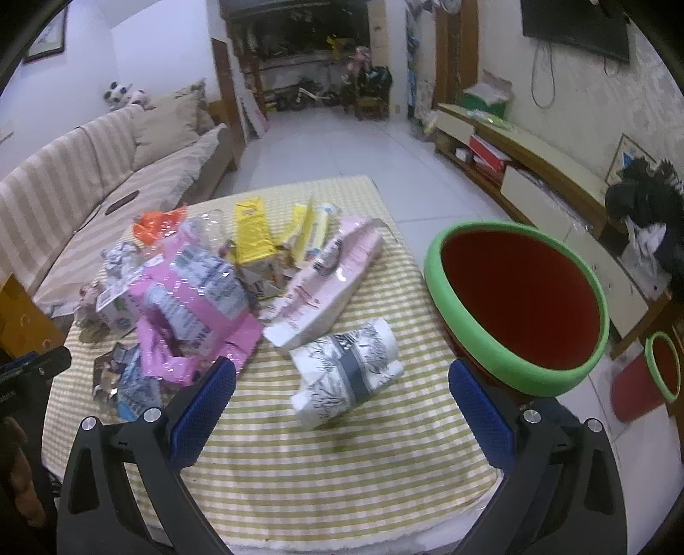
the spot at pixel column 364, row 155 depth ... 175.9 centimeters
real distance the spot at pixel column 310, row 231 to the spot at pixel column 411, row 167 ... 152.7 centimeters
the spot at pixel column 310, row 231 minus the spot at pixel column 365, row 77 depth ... -189.9 centimeters
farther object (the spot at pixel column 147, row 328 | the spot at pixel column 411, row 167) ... the spot at pixel column 411, row 167
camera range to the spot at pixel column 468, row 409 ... 8.6 centimeters
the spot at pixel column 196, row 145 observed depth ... 112.0 centimeters
